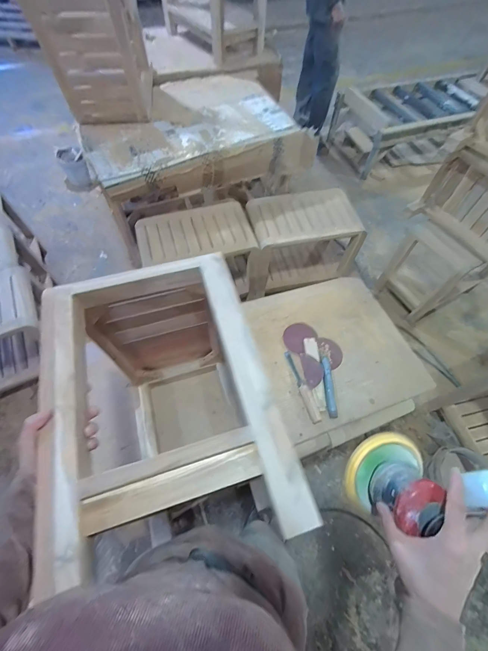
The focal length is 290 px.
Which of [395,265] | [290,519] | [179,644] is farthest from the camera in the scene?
[395,265]

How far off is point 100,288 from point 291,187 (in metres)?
1.890

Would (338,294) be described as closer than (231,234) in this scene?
Yes

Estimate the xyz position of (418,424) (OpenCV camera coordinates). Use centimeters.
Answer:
(82.6, 46.7, 136.2)

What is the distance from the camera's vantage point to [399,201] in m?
2.132

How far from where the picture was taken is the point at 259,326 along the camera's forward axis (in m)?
1.000

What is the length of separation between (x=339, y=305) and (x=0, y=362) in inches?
58.34

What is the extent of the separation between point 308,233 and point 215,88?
2.980ft

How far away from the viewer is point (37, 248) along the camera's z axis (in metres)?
1.709

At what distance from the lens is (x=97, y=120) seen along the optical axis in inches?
46.40

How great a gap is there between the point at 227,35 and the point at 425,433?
2.150m

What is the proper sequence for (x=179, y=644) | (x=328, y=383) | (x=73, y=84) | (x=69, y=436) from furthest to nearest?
1. (x=73, y=84)
2. (x=328, y=383)
3. (x=69, y=436)
4. (x=179, y=644)

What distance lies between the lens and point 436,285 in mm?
1416

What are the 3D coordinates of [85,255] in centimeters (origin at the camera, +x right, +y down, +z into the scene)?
(-104.7, -46.2, 190.0)

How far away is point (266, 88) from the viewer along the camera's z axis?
5.013 ft

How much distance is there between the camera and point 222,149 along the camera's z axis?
3.829 feet

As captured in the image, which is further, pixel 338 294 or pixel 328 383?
pixel 338 294

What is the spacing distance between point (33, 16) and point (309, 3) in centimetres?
183.3

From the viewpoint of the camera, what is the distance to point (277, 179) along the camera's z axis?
4.692 ft

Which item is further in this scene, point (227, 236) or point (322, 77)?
point (322, 77)

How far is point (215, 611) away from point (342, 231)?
135.6 centimetres

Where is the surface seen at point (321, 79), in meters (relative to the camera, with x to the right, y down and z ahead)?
(0.562, -1.775, 2.077)

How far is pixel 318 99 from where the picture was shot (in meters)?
2.155
